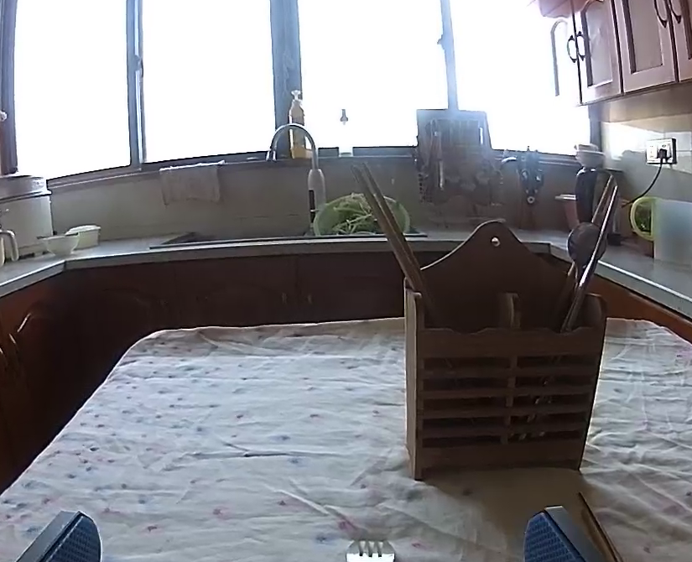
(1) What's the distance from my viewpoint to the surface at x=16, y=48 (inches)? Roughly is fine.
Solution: roughly 78 inches
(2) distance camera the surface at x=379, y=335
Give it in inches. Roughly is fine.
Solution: roughly 27 inches
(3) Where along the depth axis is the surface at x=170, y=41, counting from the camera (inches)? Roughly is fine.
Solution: roughly 80 inches
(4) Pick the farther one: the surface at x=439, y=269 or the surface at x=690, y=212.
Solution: the surface at x=690, y=212
